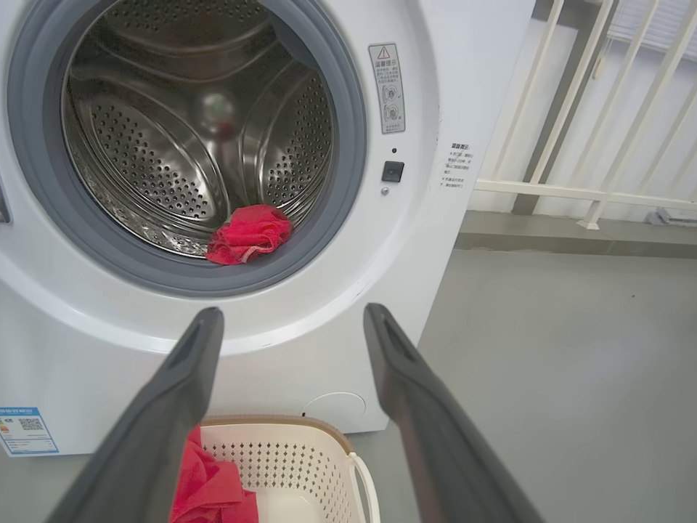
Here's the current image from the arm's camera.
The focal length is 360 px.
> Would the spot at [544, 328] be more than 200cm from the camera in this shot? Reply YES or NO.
NO.
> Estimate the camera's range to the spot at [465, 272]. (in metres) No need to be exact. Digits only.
1.27
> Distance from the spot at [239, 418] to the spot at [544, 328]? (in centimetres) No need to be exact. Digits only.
91
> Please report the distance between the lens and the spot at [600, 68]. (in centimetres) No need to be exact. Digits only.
148
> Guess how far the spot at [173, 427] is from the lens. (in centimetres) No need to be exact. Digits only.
7
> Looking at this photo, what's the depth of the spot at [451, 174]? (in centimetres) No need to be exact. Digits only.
40
